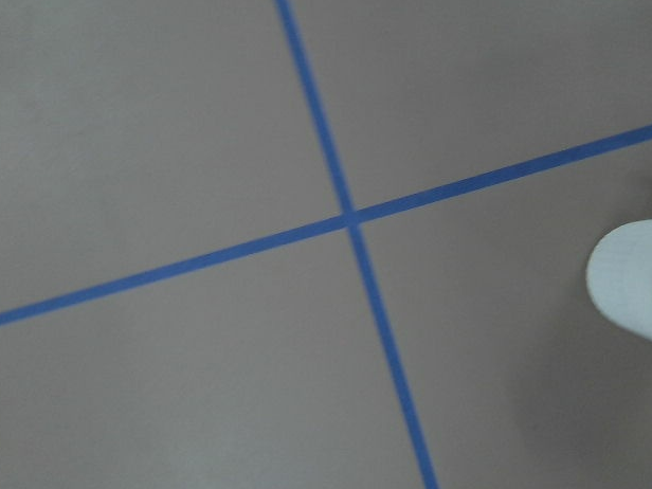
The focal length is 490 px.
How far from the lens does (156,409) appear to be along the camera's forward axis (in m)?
0.382

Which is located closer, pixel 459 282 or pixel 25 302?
pixel 459 282

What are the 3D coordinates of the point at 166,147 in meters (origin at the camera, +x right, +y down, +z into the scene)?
(-0.121, -0.074, 0.374)

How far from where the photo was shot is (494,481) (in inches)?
14.16

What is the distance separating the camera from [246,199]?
37.0cm

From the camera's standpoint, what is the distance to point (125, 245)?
1.247ft

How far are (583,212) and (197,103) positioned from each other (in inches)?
11.47

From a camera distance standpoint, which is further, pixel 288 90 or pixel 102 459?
pixel 102 459

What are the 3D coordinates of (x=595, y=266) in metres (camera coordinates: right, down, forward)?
(0.183, 0.015, 0.335)

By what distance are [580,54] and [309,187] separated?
0.211m

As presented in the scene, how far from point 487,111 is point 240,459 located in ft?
1.042

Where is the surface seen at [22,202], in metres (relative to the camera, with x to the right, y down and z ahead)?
(-0.240, -0.033, 0.387)

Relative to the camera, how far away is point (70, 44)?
0.379m

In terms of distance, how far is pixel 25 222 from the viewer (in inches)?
15.26

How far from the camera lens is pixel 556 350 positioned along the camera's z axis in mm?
352

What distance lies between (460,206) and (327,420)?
0.613 ft

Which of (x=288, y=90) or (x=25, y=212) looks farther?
(x=25, y=212)

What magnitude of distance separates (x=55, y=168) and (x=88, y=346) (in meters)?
0.142

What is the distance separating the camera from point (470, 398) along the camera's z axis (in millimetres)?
359

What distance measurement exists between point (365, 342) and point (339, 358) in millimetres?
23

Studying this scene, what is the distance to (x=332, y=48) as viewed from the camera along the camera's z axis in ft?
1.182
